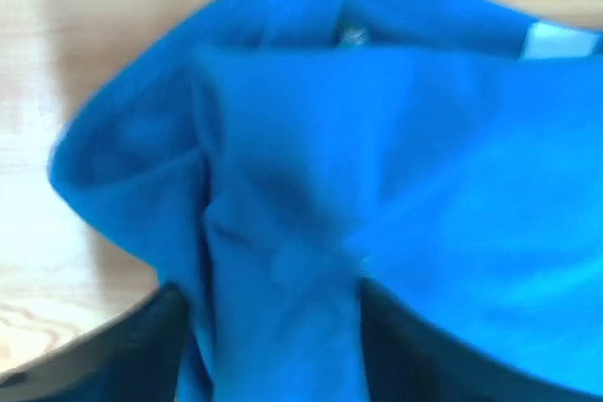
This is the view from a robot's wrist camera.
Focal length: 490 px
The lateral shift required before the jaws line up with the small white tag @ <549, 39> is 8.3cm right.
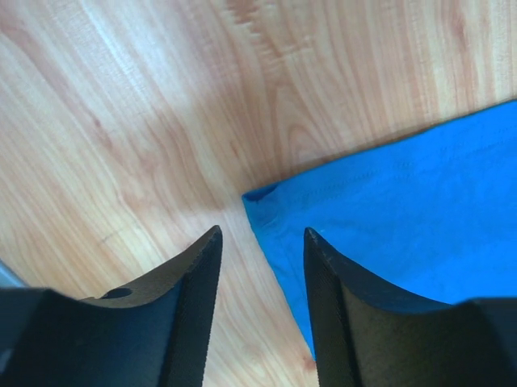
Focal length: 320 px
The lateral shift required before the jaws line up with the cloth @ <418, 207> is 8.8cm right.
